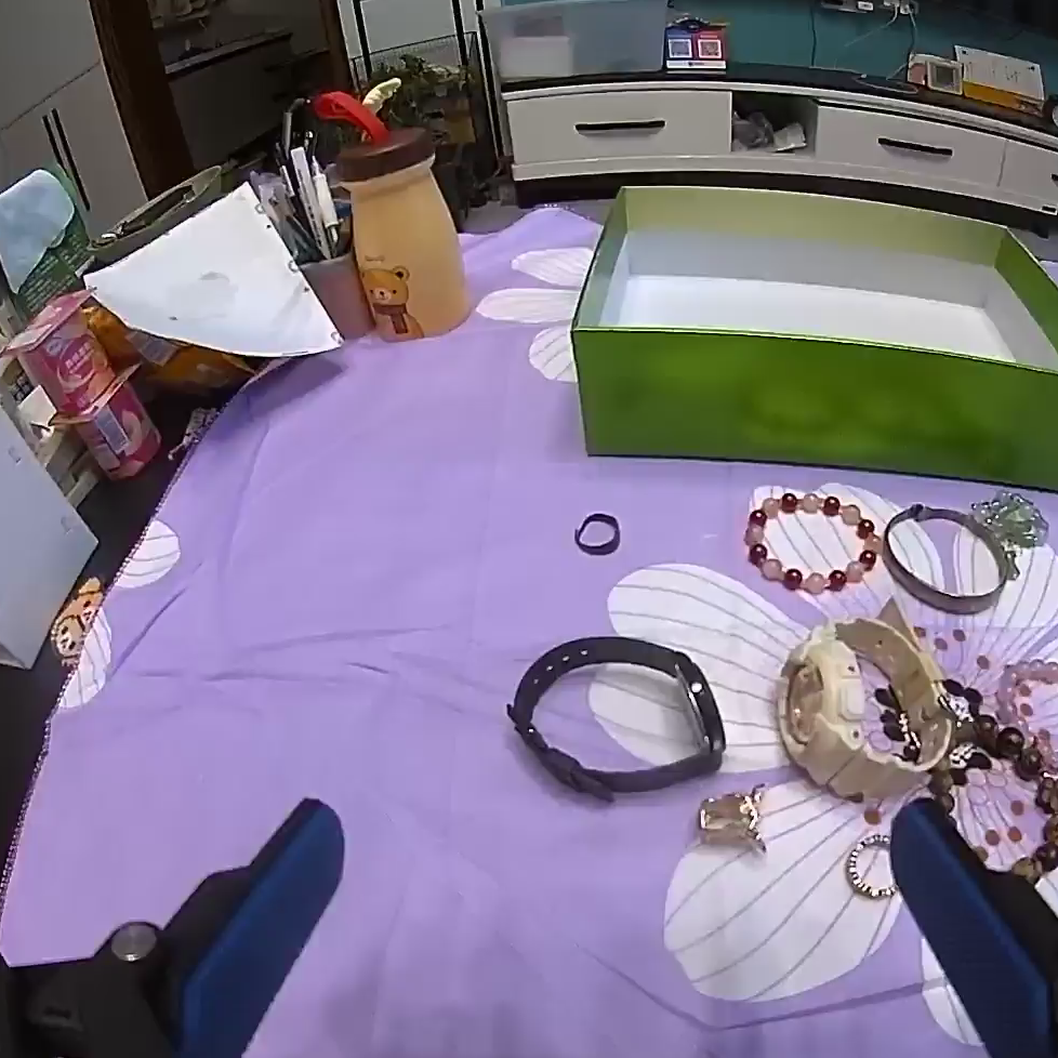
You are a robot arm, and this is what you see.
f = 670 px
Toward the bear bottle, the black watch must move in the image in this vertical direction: up.
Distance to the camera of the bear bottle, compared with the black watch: farther.
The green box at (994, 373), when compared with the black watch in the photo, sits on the right.
